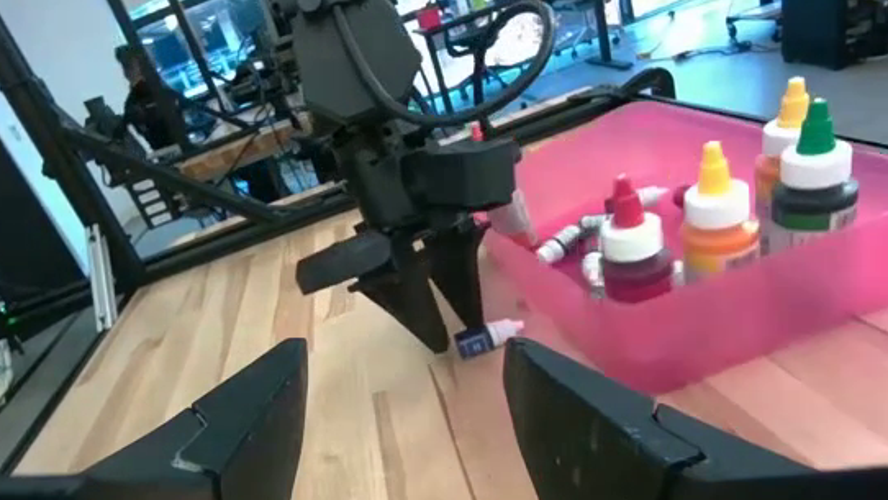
What distance lies between the green cap located at (818, 130) and the tips of the gripper? In cm, please. Roughly is fine.
approximately 28cm
Measured only along the gripper's pointing direction, how far away from the fingertips is the red-filled bottle located at (636, 256)? In cm, please. Roughly is fine.
approximately 17cm
How far is the small vial located at (484, 338) displaced sideways from the gripper fingers? In cm, please. Roughly is fine.
7cm to the right
what sideways move puts the gripper in line with the red-filled bottle located at (636, 256)? In cm, please. Roughly is fine.
13cm to the right
Along the gripper's pointing direction, would the small vial located at (484, 338) lie beyond a 10cm advance? Answer yes or no.
yes
